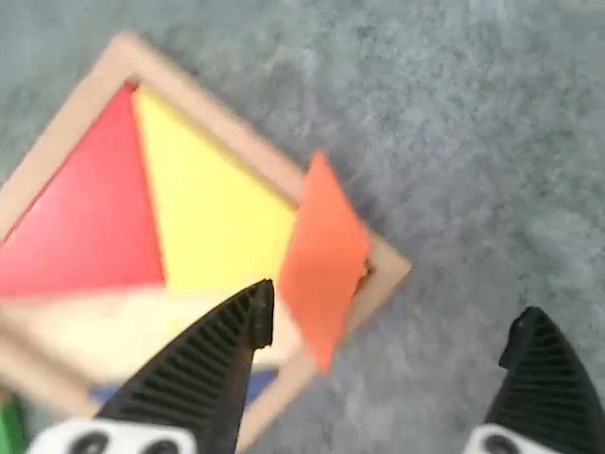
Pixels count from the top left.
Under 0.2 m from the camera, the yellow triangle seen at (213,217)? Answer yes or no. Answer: Yes.
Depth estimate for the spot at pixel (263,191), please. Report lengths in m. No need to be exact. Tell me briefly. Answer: 0.15 m, roughly.
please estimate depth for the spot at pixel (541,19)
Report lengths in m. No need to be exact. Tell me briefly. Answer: I'd say 0.15 m.
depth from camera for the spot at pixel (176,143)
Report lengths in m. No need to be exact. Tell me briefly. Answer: About 0.14 m.
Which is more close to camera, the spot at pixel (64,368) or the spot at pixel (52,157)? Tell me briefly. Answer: Closer: the spot at pixel (52,157)
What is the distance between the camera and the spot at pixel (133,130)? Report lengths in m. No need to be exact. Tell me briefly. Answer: Close to 0.14 m.
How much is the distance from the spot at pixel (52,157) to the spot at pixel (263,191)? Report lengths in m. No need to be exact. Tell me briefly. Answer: Estimated: 0.07 m.
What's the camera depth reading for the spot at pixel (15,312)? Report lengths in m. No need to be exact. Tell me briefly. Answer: 0.15 m.
